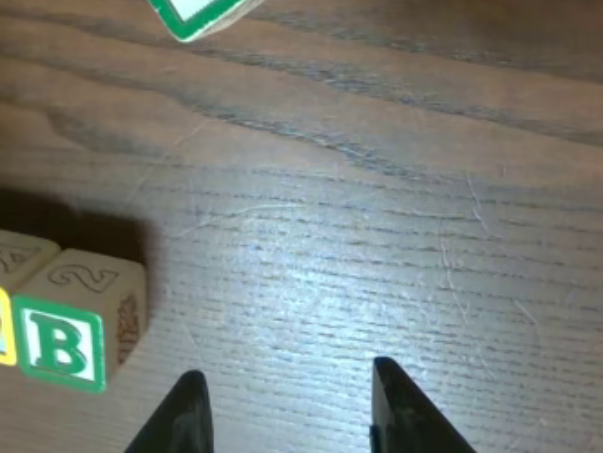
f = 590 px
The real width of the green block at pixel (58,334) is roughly 0.028 meters.
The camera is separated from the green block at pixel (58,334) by 0.172 meters.
